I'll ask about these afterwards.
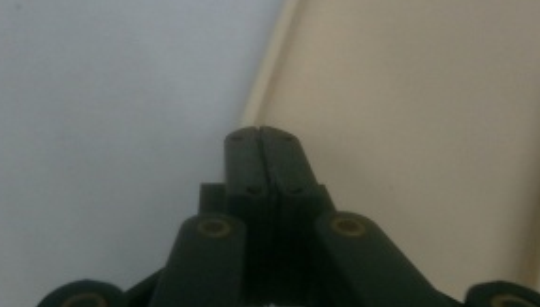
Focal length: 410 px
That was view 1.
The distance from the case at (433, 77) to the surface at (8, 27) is 13.3 cm.
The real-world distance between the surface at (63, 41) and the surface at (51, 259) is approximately 6.7 cm.
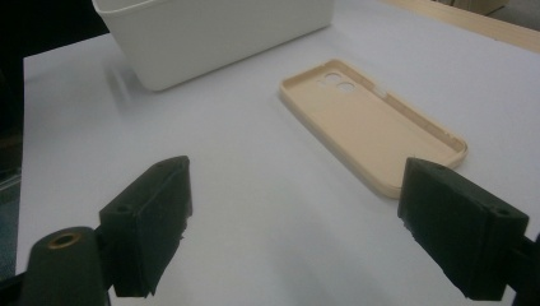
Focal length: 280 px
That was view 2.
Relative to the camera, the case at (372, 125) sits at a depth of 24.6 cm.
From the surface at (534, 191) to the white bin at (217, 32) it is 30.7 cm.
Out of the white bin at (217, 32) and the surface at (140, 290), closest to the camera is the surface at (140, 290).
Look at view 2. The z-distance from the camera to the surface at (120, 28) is 25.7 cm.
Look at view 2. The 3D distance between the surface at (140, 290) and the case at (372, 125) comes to 22.4 cm.
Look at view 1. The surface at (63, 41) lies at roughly 12.2 cm from the camera.
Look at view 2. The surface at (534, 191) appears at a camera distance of 18.8 cm.
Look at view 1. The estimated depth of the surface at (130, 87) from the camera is 12.0 cm.
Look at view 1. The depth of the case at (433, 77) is 12.2 cm.
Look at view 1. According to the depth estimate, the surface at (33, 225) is 11.5 cm from the camera.
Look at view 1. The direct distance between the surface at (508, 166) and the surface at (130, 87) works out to 11.0 cm.
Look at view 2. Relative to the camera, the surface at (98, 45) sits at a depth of 42.1 cm.
